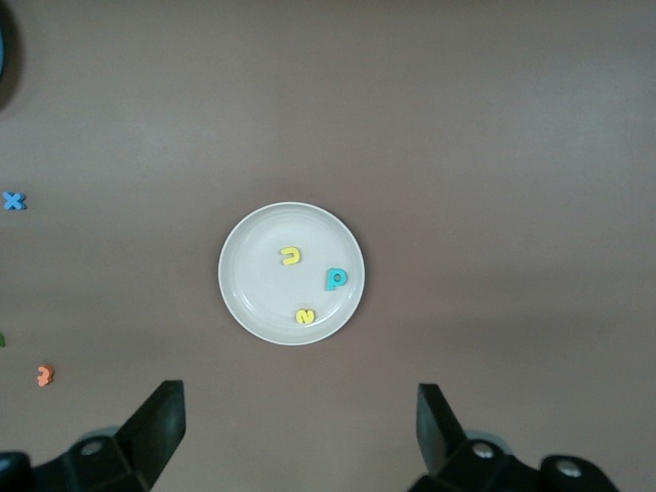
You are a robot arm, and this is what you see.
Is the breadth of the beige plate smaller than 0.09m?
No.

